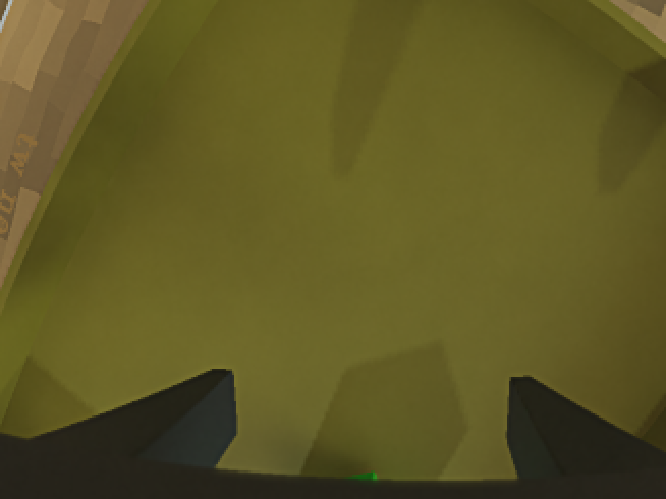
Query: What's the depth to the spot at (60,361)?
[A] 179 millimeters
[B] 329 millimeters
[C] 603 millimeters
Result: A
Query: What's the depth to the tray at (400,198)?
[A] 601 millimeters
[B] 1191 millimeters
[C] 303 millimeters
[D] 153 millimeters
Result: D
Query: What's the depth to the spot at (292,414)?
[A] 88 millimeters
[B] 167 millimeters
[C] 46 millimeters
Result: B
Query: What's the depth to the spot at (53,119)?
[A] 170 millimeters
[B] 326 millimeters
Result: A
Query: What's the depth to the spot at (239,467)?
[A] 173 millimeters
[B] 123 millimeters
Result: A
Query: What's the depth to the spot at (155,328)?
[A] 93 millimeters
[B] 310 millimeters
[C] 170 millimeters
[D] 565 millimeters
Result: C
